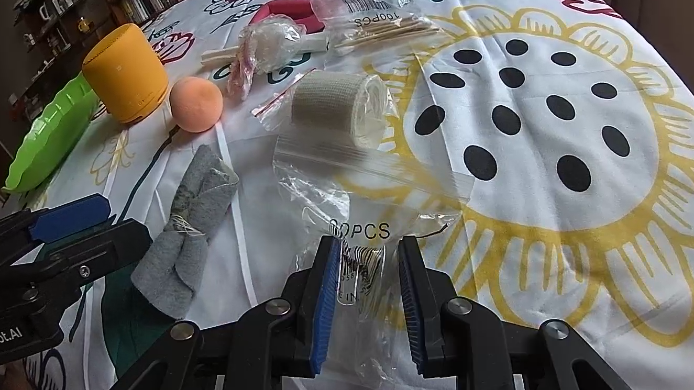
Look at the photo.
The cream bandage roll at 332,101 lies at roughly 14.4 cm from the camera.
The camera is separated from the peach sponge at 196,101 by 19.0 cm.
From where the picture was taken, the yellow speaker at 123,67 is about 20.8 cm away.
